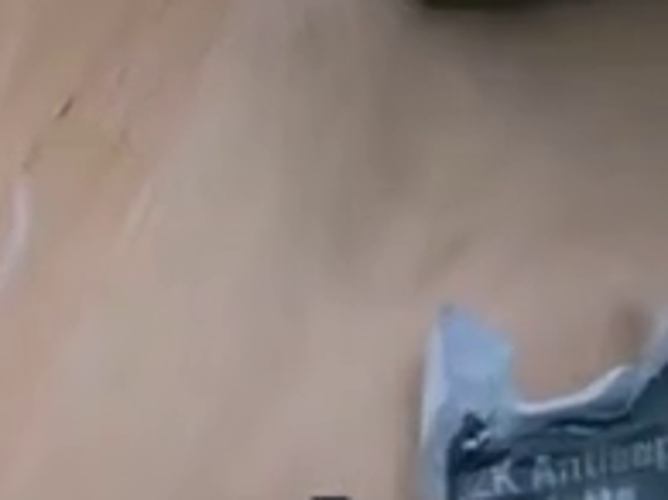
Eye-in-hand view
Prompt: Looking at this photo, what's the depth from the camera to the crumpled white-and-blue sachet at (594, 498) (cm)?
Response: Estimated at 11.4 cm.

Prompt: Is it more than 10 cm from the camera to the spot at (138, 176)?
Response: yes

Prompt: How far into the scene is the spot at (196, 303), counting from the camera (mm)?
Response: It's roughly 130 mm from the lens.

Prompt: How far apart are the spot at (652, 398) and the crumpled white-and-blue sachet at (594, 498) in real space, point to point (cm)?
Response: That's roughly 1.6 cm.

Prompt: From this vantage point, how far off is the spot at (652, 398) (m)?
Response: 0.124 m.

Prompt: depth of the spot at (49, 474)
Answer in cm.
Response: 12.1 cm.

